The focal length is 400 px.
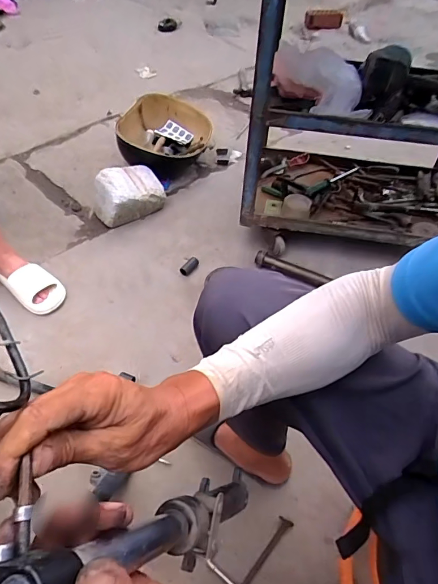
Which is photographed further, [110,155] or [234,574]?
[110,155]

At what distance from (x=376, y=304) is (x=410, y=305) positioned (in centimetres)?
3.1

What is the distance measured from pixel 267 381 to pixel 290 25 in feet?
8.609

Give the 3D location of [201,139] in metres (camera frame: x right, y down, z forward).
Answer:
(-0.070, -0.600, 1.577)

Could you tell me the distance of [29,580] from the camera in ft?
0.616

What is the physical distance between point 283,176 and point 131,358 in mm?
784

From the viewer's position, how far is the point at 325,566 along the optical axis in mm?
700

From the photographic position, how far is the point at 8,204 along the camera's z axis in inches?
55.42

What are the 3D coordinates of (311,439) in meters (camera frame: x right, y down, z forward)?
(0.109, 0.173, 0.470)

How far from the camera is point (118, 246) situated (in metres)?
1.244

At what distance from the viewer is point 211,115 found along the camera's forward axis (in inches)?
69.15

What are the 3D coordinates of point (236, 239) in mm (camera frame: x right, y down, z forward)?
(54, -167, 1264)

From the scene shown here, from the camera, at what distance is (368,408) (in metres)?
0.472

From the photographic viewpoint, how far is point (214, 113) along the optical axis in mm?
1791

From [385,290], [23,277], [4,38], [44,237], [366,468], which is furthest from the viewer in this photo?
[4,38]

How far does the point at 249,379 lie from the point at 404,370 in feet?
0.719

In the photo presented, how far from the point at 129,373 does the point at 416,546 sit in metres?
0.693

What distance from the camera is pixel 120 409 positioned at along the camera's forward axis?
276mm

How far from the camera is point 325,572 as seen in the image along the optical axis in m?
0.694

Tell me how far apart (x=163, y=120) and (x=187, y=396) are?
1517mm

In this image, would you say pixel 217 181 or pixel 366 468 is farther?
pixel 217 181

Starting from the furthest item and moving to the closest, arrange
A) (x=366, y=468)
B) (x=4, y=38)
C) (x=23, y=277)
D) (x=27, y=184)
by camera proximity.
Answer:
1. (x=4, y=38)
2. (x=27, y=184)
3. (x=23, y=277)
4. (x=366, y=468)

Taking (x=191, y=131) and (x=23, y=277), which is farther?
(x=191, y=131)
